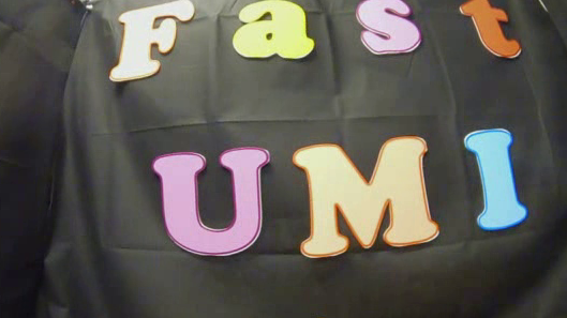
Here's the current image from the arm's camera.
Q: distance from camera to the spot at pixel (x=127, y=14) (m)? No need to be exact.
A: 1.00
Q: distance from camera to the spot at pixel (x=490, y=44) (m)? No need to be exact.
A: 0.83
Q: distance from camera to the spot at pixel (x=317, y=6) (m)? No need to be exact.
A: 0.92
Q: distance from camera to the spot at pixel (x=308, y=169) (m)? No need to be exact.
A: 0.79
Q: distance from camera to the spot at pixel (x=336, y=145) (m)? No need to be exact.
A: 0.80
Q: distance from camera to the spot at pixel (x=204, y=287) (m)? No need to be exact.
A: 0.76
